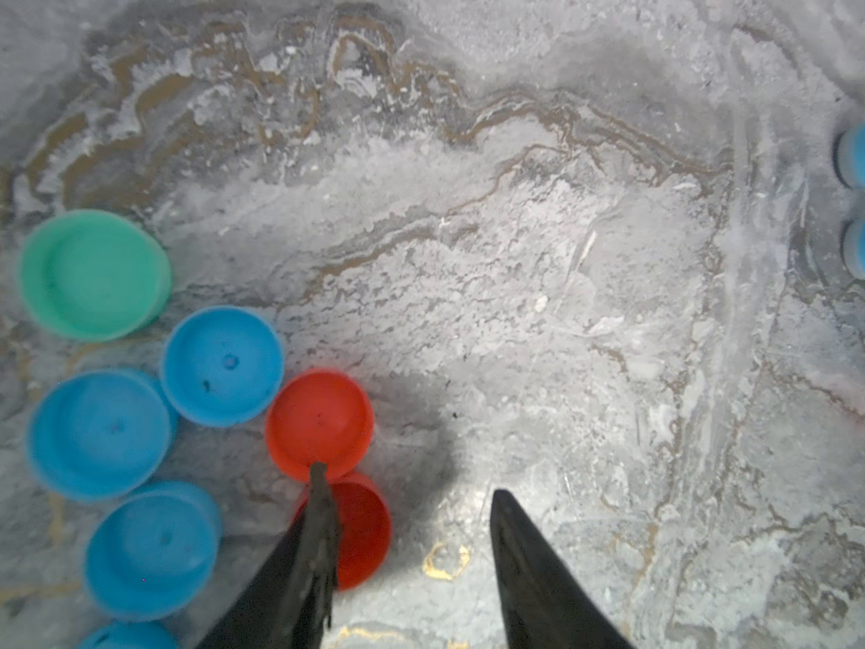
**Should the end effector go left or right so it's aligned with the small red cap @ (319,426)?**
left

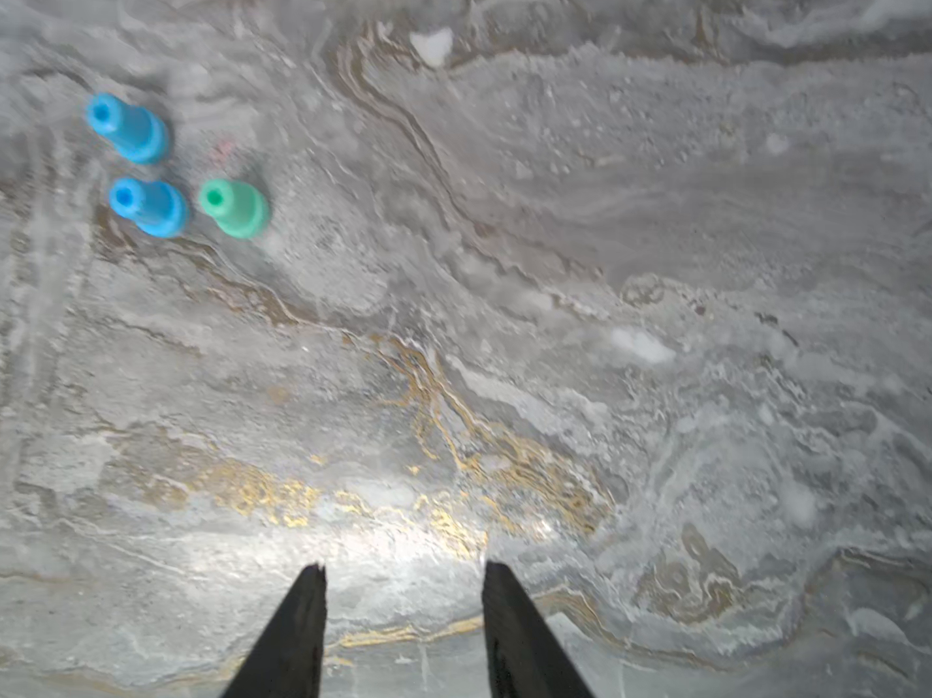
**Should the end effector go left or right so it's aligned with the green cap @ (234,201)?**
left

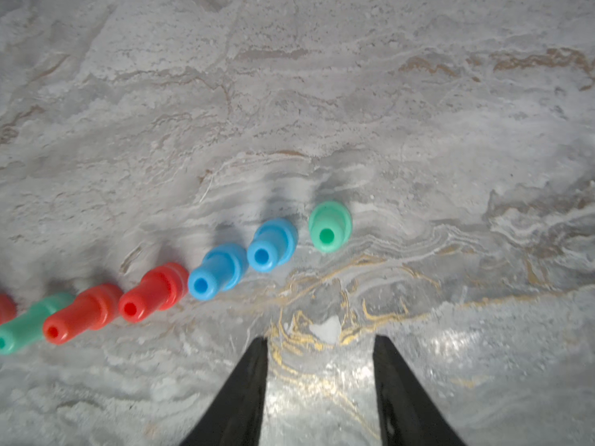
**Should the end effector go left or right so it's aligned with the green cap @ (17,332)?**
left

